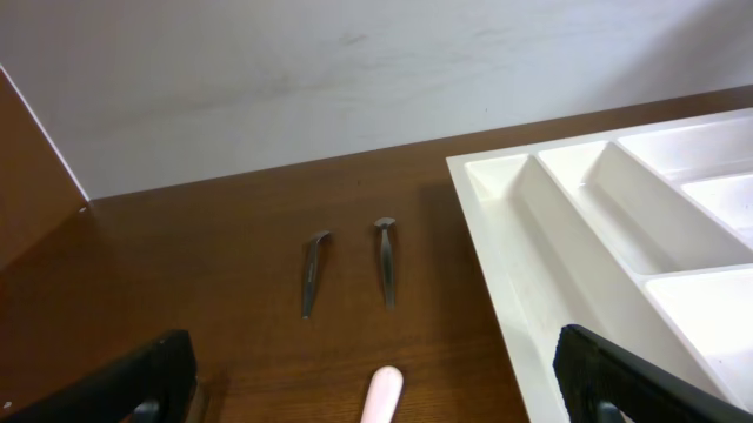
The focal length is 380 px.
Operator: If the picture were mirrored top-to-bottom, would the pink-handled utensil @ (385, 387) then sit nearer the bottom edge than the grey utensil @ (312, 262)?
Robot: no
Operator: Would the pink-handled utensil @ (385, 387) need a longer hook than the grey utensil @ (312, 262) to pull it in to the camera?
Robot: no
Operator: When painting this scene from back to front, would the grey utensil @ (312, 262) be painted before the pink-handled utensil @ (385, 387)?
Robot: yes
